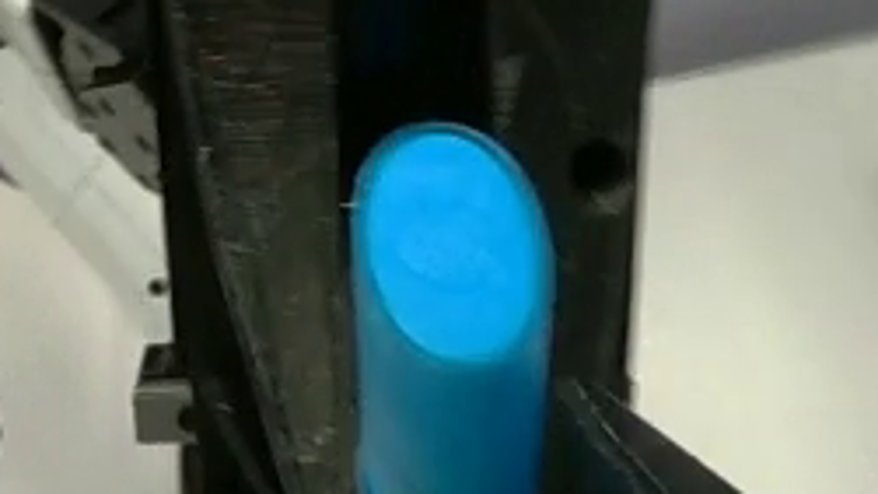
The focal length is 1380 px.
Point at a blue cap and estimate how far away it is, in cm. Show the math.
Position in the image: (449, 225)
Endpoints: (358, 360), (547, 360)
Apparent size = 547 − 358 = 189 px
True size ≈ 1.6 cm
Depth = focal length × true size ÷ apparent size = 1380 × 1.6 ÷ 189 = 11.7 cm
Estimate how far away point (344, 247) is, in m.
0.169
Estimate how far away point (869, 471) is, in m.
0.602
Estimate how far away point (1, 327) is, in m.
0.783
